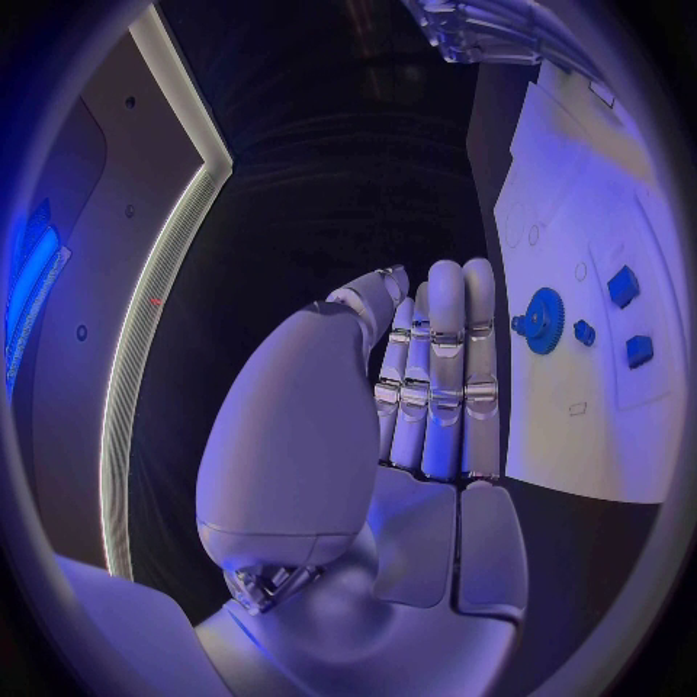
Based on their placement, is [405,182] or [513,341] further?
[405,182]

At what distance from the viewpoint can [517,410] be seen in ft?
0.673

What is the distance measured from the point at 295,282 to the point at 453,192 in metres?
0.709

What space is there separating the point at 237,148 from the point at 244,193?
0.616 metres

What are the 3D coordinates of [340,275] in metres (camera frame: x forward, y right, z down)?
(0.675, -0.037, -0.206)

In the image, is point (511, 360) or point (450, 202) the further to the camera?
point (450, 202)

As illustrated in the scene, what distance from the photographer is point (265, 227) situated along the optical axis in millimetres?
850

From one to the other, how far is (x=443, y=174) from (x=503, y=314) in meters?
0.698

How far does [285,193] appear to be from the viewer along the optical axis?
0.878 meters

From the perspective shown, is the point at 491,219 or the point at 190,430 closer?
the point at 491,219

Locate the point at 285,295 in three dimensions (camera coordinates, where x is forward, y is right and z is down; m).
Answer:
(0.713, -0.248, -0.160)

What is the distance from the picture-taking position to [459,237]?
0.605 meters

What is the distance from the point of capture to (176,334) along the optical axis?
0.847m

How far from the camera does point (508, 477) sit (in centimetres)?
19.1

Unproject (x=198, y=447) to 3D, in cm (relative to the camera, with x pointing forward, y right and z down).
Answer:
(67.5, -67.7, 35.5)

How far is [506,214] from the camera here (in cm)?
25.3

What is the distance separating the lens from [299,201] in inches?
32.74

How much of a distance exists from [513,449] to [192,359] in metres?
1.143

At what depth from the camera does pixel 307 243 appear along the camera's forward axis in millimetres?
750

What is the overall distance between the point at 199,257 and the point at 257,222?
0.470 metres

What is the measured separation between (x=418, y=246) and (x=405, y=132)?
2.108 feet
